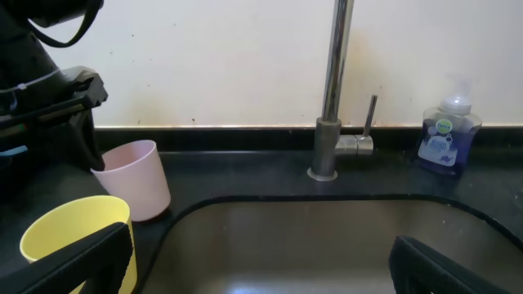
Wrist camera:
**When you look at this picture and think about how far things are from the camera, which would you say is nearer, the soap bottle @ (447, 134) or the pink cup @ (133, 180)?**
the pink cup

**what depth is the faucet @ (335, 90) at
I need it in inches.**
14.8 in

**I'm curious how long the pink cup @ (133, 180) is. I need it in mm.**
95 mm

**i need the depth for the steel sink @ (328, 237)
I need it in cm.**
41.6 cm

